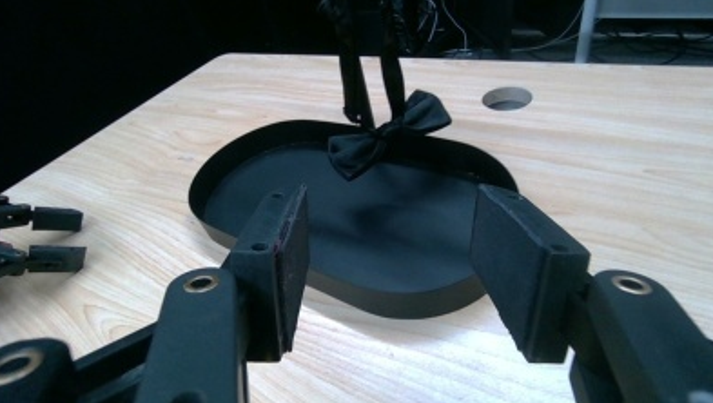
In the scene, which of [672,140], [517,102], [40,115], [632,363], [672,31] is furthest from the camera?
[672,31]

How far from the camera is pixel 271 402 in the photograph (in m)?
0.229

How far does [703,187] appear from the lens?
0.271 meters

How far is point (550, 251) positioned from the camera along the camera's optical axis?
0.233 ft

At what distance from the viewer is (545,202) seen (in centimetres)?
29.4

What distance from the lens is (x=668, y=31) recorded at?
1650 mm

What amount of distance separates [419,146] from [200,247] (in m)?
0.211

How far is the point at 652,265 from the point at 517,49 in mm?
1856

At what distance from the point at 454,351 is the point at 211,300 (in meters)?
0.195

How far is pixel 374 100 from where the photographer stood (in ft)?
1.546

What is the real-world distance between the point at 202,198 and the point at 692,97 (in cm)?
45.7

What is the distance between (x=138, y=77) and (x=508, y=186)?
1.212 meters

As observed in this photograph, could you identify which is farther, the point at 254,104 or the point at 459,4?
the point at 459,4

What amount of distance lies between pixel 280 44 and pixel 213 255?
1.445 meters

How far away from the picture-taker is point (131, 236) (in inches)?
15.03

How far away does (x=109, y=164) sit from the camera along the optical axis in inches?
20.00

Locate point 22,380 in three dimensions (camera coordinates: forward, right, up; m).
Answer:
(0.051, -0.044, -0.023)

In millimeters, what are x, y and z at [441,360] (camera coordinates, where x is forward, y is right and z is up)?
(225, 49, -91)

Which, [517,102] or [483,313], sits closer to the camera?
[483,313]

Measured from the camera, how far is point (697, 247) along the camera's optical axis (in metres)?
0.240

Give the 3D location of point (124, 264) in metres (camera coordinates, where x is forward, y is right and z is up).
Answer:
(0.353, -0.208, -0.056)

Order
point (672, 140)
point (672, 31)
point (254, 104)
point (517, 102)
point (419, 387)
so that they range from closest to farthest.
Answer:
point (419, 387) → point (672, 140) → point (517, 102) → point (254, 104) → point (672, 31)

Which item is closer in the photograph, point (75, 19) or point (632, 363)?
point (632, 363)
